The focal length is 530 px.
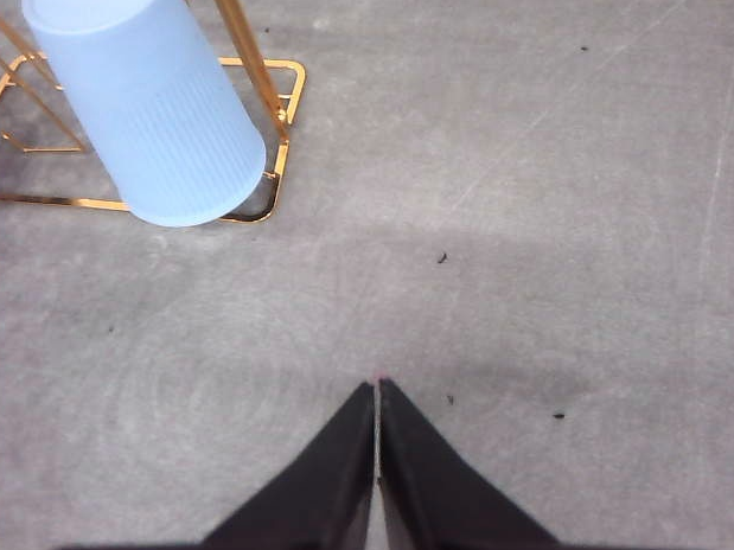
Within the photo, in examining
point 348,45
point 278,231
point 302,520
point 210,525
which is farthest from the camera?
point 348,45

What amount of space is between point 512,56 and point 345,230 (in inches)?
6.67

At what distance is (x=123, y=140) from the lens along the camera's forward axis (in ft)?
0.778

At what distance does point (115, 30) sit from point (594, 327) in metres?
0.255

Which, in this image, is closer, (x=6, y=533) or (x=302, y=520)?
(x=302, y=520)

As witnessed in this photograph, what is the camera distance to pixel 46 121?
38.4 cm

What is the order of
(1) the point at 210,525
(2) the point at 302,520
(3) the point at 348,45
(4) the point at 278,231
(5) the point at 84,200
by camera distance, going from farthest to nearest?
(3) the point at 348,45, (5) the point at 84,200, (4) the point at 278,231, (1) the point at 210,525, (2) the point at 302,520

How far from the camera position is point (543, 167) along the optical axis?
323 mm

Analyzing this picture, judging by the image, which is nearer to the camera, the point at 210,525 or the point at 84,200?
the point at 210,525

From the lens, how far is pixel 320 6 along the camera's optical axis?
1.320 feet

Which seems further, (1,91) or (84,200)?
(1,91)

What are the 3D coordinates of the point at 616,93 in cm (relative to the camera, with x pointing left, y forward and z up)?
(-15.8, 33.9, 11.5)

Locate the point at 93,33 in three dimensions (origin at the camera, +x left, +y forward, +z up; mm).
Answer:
(99, 196, 88)

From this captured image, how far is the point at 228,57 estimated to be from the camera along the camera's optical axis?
0.391m

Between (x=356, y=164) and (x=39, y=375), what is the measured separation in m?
0.220

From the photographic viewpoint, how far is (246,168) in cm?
28.1

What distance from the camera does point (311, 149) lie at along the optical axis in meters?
0.349

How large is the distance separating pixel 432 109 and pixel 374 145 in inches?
1.81

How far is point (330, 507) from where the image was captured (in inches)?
2.89

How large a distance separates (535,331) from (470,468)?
0.212 meters

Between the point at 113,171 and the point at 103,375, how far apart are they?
114 mm

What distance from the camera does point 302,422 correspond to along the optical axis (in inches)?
10.90

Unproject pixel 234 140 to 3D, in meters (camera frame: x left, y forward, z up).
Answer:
(0.066, 0.267, 0.067)
